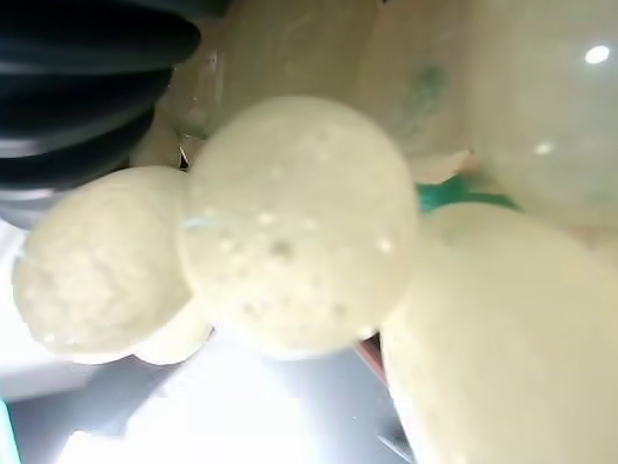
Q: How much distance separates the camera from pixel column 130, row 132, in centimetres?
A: Somewhere near 6.5cm.
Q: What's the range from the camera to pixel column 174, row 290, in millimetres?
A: Roughly 61mm.
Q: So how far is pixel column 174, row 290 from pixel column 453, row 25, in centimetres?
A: It comes to 6.3cm.
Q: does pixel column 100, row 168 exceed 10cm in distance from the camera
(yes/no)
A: no
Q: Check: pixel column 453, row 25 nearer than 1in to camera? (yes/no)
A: no
